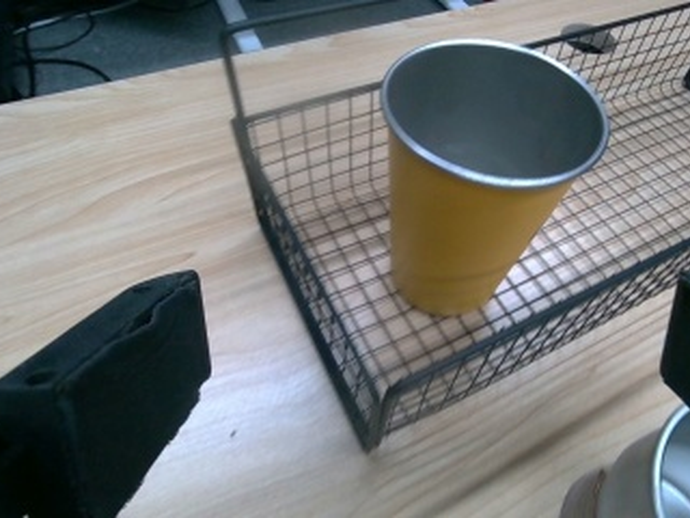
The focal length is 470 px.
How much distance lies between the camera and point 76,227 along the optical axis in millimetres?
282

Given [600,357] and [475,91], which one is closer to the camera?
[475,91]

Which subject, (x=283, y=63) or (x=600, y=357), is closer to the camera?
(x=600, y=357)

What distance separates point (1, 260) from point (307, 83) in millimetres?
226

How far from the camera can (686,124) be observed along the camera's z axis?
0.33 metres

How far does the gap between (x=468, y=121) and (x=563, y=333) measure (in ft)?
0.37

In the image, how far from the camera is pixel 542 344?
22.0 cm

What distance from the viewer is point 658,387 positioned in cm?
22.1

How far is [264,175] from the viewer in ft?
0.66

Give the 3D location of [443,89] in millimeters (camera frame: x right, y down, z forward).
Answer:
(44, -76, 206)

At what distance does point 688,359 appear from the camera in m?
0.07

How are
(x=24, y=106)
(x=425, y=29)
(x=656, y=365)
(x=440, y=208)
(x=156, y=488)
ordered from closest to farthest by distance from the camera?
(x=440, y=208) → (x=156, y=488) → (x=656, y=365) → (x=24, y=106) → (x=425, y=29)

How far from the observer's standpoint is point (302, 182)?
30.1 cm

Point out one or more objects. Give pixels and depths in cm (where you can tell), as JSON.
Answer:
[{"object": "black wire basket", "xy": [285, 216]}, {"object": "orange metal cup", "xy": [479, 180], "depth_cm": 14.7}]

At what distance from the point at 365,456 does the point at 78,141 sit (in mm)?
274

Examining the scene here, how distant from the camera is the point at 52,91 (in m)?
1.36

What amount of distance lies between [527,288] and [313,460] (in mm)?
144

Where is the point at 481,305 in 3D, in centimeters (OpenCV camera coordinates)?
(7.3, 2.5, 24.4)
